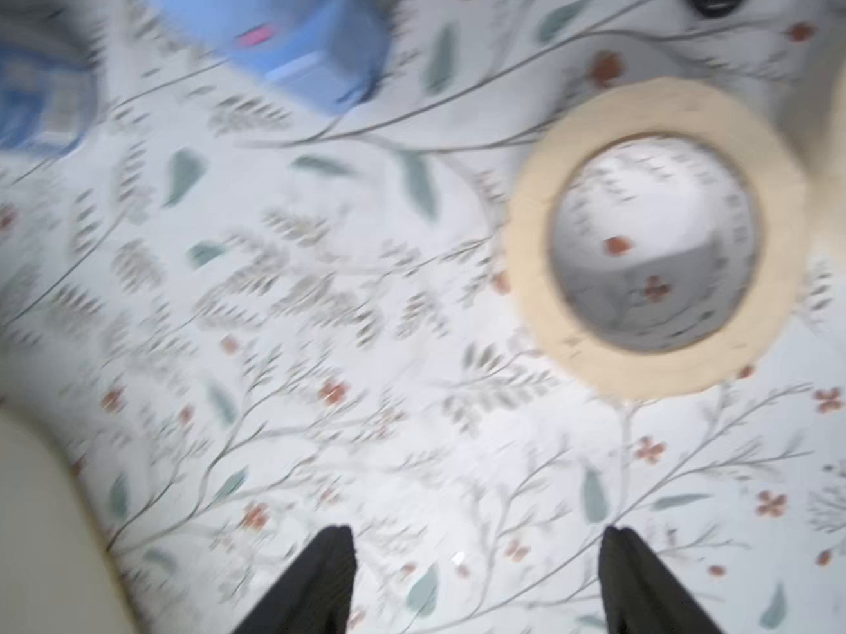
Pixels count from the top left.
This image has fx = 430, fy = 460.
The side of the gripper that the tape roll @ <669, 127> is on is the right.
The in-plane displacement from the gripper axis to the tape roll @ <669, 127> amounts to 6.9 cm to the right and 7.1 cm up.
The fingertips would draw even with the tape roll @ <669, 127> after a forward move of 11.1 cm.
